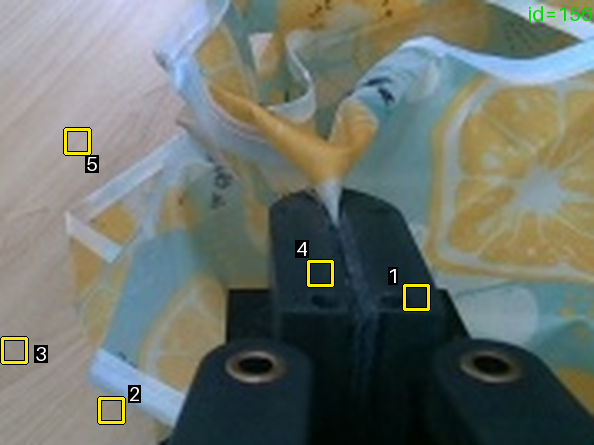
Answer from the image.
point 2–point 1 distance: 25.7 centimeters
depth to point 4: 8.9 centimeters
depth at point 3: 33.1 centimeters
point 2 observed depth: 31.1 centimeters
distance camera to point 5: 39.4 centimeters
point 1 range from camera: 8.4 centimeters
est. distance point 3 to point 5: 12.3 centimeters
